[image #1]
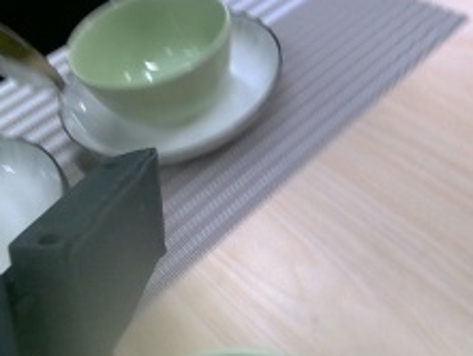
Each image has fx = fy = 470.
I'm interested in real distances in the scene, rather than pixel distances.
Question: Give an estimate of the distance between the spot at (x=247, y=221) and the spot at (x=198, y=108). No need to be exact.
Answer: approx. 10 centimetres

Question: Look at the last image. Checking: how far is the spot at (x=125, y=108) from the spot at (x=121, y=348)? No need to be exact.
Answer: approx. 16 centimetres

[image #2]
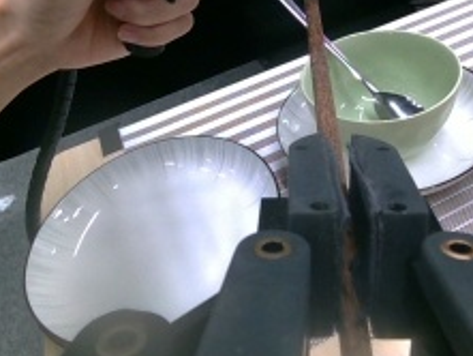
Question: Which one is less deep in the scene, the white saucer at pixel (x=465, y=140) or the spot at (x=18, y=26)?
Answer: the spot at (x=18, y=26)

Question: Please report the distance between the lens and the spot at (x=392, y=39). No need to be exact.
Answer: approx. 38 centimetres

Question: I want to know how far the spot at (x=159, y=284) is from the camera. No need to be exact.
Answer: approx. 33 centimetres

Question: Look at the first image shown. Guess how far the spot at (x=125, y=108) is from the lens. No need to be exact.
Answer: approx. 34 centimetres

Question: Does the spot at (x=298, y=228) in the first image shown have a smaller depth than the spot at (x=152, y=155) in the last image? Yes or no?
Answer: yes

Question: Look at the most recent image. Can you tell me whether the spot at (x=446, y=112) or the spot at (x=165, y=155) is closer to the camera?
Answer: the spot at (x=446, y=112)

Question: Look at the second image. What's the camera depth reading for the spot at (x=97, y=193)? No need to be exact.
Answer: approx. 38 centimetres

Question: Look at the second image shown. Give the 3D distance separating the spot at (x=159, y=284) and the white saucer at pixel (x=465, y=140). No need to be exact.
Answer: approx. 26 centimetres

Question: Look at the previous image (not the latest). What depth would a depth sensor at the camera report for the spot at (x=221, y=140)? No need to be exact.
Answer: approx. 33 centimetres

